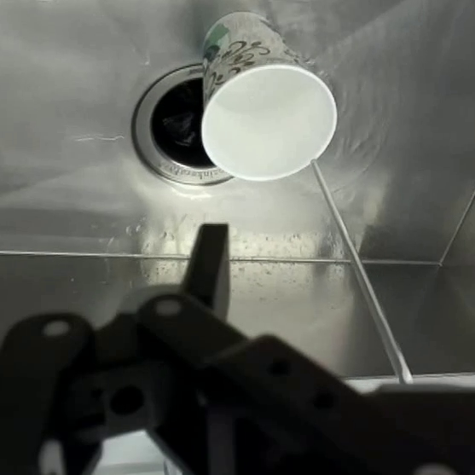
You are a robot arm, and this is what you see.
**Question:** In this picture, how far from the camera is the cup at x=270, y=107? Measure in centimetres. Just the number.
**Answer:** 39.5

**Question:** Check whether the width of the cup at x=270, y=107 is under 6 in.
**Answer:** yes

